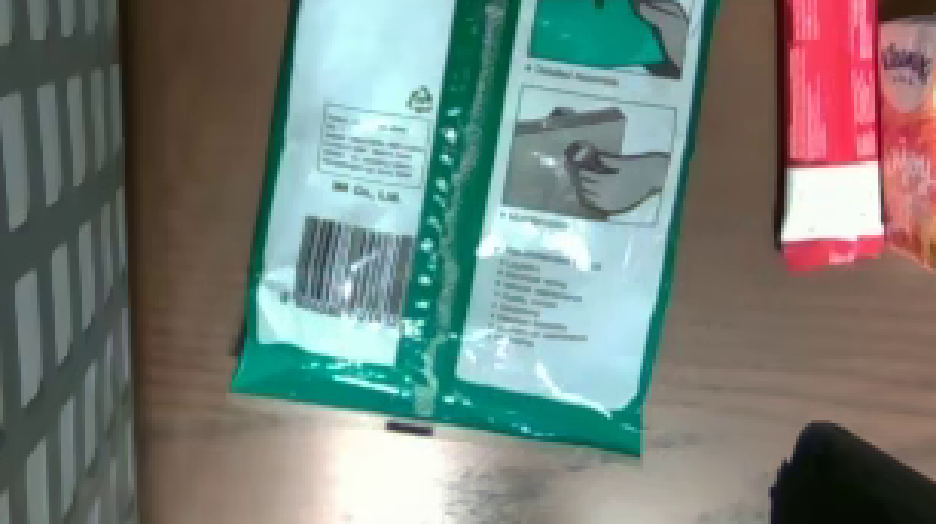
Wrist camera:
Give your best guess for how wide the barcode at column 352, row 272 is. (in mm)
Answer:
Around 34 millimetres
